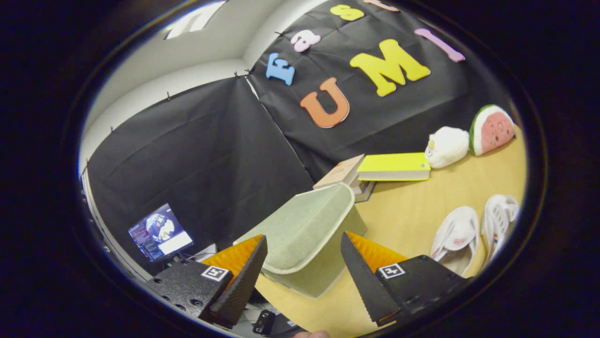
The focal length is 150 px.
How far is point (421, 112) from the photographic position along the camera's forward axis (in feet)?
1.600

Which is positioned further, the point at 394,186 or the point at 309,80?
the point at 309,80

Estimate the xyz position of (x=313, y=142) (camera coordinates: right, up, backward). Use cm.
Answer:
(6.3, 23.7, -99.5)

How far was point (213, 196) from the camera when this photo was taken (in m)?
0.828

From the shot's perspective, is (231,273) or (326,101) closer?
(231,273)

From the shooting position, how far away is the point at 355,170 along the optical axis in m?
0.575

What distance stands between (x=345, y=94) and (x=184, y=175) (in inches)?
44.24

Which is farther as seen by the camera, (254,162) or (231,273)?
(254,162)

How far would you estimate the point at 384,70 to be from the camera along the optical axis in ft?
1.600

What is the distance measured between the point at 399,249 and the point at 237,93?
144.8 centimetres

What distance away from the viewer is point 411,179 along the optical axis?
16.45 inches

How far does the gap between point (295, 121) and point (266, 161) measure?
0.385m

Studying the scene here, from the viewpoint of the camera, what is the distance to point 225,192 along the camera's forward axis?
2.865 feet

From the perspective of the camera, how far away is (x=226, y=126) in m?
0.935

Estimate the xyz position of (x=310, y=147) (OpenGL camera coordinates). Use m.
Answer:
(0.039, 0.202, -1.029)

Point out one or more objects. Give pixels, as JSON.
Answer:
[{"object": "green storage box", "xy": [304, 230]}]

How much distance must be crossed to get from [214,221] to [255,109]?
0.995 meters

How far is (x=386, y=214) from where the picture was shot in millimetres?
360
